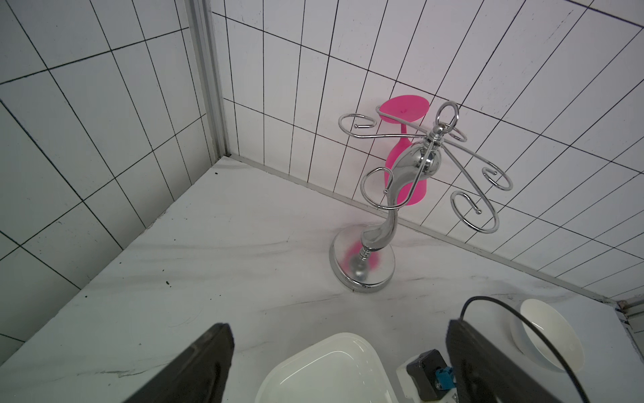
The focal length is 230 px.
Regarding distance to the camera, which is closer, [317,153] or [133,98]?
[133,98]

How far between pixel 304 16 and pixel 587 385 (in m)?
0.84

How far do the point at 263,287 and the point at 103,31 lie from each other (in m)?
0.42

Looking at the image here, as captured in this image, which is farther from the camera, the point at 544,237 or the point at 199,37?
the point at 544,237

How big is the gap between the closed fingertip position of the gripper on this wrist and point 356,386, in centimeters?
34.6

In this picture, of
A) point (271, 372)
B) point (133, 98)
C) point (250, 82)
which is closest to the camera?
point (271, 372)

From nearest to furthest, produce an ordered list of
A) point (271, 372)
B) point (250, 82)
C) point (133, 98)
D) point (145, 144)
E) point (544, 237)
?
point (271, 372)
point (133, 98)
point (145, 144)
point (250, 82)
point (544, 237)

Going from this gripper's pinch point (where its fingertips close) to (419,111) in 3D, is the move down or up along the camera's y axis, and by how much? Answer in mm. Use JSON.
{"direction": "up", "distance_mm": 173}

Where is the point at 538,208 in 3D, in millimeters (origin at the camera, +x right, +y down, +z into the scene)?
(464, 12, 506)

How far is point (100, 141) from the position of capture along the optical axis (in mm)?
348

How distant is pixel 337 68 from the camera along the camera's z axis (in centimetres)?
43.6

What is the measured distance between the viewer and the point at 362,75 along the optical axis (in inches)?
17.04

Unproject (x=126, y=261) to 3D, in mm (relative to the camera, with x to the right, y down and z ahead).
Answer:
(-360, 97, 395)

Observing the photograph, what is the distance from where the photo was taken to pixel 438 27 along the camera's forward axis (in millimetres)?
360

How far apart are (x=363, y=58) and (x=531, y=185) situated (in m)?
0.43

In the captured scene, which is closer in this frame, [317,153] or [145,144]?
[145,144]

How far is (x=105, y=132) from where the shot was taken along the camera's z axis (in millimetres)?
352

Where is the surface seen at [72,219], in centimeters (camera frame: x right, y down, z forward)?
(-39.7, 2.4, 34.5)

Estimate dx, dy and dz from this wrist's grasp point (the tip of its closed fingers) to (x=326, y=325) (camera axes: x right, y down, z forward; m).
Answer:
(-0.008, 0.157, 0.309)

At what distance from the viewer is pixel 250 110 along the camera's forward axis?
545 mm

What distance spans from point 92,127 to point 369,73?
453 millimetres

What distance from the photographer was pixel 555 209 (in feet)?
1.63

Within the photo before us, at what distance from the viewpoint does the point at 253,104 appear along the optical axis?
1.747 feet

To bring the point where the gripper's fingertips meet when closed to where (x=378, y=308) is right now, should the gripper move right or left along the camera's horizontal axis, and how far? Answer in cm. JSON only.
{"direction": "right", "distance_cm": 9.2}

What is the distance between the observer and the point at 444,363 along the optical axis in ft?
0.89

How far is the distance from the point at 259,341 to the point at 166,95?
45.6cm

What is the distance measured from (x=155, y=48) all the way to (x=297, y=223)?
1.286 ft
